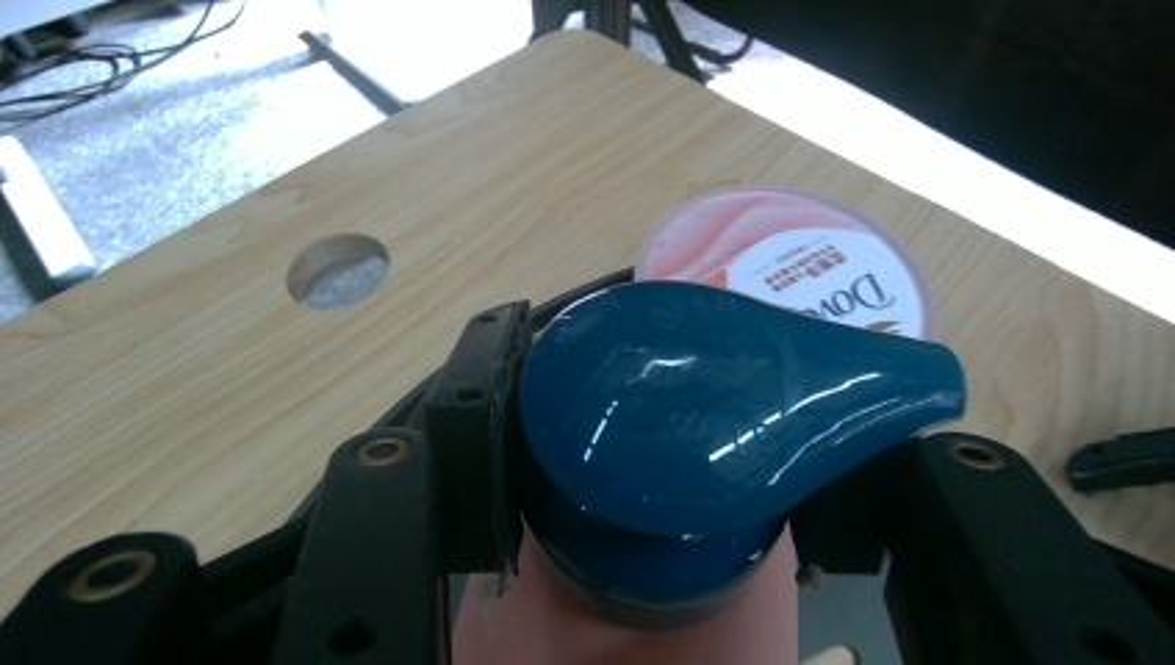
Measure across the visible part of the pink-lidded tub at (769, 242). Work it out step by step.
Real size ≈ 8.8 cm
Edge pixels: (661, 223), (921, 280)
Size in pixels = √((921 - 661)² + (280 - 223)²) = 266 px
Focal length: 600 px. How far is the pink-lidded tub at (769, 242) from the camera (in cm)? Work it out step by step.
Depth = focal length × real size / size in pixels = 600 × 8.8 / 266 = 19.8 cm
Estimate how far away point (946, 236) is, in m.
0.307
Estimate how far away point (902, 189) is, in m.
0.328
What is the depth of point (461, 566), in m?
0.080
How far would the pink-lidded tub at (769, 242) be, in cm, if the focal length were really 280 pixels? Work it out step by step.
Depth = focal length × real size / size in pixels = 280 × 8.8 / 266 = 9.3 cm
